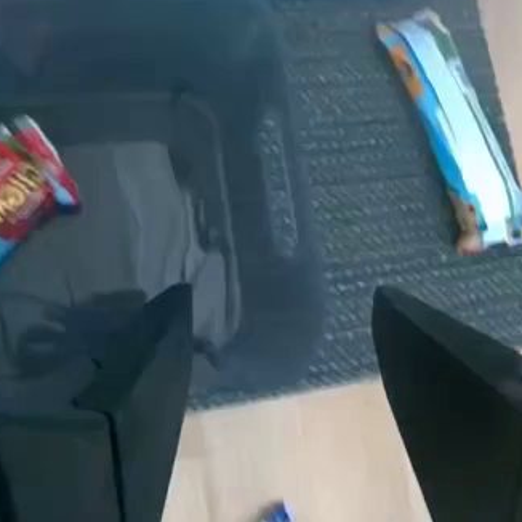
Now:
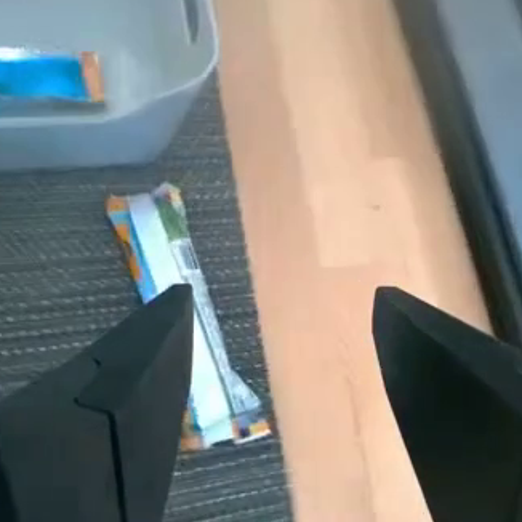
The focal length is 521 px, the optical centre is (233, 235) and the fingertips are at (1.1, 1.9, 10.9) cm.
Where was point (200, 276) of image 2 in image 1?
[474, 94]
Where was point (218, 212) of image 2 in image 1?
[468, 41]
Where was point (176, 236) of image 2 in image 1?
[450, 57]
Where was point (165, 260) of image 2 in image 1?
[445, 77]
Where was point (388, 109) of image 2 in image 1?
out of view
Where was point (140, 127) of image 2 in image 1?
out of view
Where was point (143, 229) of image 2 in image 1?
[420, 50]
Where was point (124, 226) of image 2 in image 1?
[398, 48]
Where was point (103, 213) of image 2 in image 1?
[371, 38]
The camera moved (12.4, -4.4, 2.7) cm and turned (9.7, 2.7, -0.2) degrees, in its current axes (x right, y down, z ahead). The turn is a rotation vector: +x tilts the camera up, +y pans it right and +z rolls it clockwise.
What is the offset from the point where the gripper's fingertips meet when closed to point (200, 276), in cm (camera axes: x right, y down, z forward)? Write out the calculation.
Same point in image 1: (474, 94)
Lens distortion: small
Without the rotation = (474, 94) rotated by (-9.7, -2.7, 0.2) degrees = (438, 188)
Parallax in x = 438 − 200 = 238 px
Pixels from centre = 438 − 233 = 205 px
Depth = (focal length × move right − pixels from centre × move ahead) ÷ parallax = (521 × 12.4 − 205 × 2.7) ÷ 238 = (6460.4 − 553.5) ÷ 238 = 5906.9 ÷ 238 = 24.8 cm
Right of the camera = (x − centre x) × depth ÷ focal length = (200 − 233) × 24.8 ÷ 521 = -1.6 cm
Down from the camera = (y − centre y) × depth ÷ focal length = (276 − 235) × 24.8 ÷ 521 = 2.0 cm
Offset = (right, down, depth) − fingertips = (-1.6, 2.0, 24.8) − (1.1, 1.9, 10.9) = (-2.7, 0.1, 13.9) cm
Between the fingers? no
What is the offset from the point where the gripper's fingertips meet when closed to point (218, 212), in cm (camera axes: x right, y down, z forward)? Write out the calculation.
Same point in image 1: (468, 41)
Lens distortion: small
Without the rotation = (468, 41) rotated by (-9.7, -2.7, 0.2) degrees = (430, 140)
Parallax in x = 430 − 218 = 212 px
Pixels from centre = 430 − 233 = 197 px
Depth = (focal length × move right − pixels from centre × move ahead) ÷ parallax = (521 × 12.4 − 197 × 2.7) ÷ 212 = (6460.4 − 531.9) ÷ 212 = 5928.5 ÷ 212 = 28.0 cm
Right of the camera = (x − centre x) × depth ÷ focal length = (218 − 233) × 28.0 ÷ 521 = -0.8 cm
Down from the camera = (y − centre y) × depth ÷ focal length = (212 − 235) × 28.0 ÷ 521 = -1.2 cm
Offset = (right, down, depth) − fingertips = (-0.8, -1.2, 28.0) − (1.1, 1.9, 10.9) = (-1.9, -3.1, 17.1) cm
Between the fingers? no
